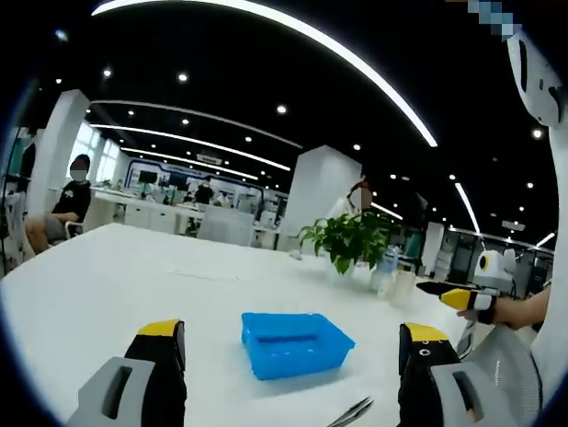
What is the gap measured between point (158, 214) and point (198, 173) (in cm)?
308.0

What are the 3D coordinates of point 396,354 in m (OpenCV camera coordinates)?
(0.239, 0.296, 0.280)

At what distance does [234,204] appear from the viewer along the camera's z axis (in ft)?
16.551

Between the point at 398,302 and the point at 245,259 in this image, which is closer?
the point at 398,302

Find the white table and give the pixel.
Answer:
(109,295)

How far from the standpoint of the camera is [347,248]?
0.742 metres

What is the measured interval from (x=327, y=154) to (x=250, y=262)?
114.11 inches

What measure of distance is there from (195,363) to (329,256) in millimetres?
707

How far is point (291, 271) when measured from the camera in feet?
2.798

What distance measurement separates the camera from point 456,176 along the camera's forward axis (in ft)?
8.772

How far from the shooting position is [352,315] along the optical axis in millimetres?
481

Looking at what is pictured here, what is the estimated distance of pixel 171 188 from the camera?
464.5cm

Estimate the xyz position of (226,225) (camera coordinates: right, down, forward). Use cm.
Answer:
(-49.7, 10.2, 162.8)

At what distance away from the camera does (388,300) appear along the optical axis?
0.646m

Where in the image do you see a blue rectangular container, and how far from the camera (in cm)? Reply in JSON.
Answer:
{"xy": [297, 342], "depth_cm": 30.7}

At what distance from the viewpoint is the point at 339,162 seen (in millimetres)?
3363

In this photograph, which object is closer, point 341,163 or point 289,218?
point 341,163

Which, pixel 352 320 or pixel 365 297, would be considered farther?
pixel 365 297

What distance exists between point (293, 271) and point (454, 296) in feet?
2.322

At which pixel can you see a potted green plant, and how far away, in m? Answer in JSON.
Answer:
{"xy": [347, 240], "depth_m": 0.704}
